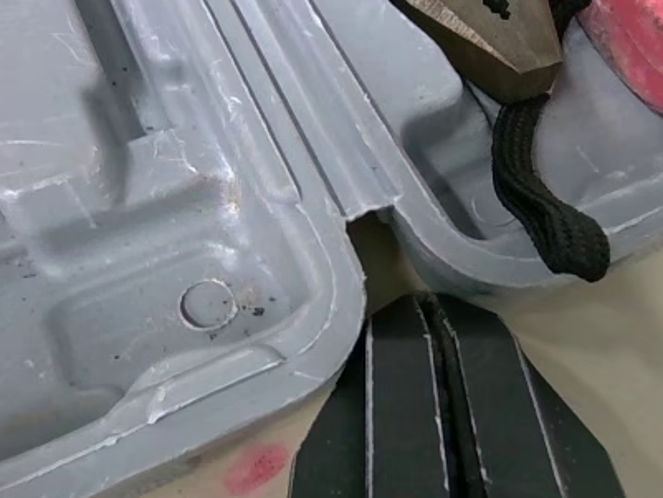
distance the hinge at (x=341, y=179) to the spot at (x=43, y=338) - 4.6cm.
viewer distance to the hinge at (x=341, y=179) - 8.8cm.
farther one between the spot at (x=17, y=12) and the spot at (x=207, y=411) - The spot at (x=17, y=12).
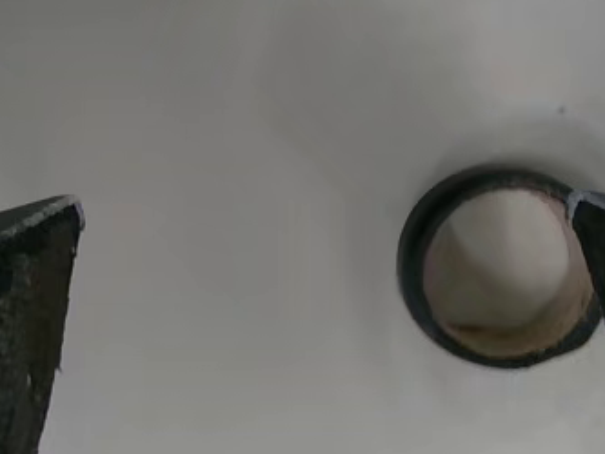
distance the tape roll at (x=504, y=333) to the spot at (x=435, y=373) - 1.8cm.
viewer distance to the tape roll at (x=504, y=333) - 16.3cm.
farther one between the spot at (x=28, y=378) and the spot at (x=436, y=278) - The spot at (x=436, y=278).
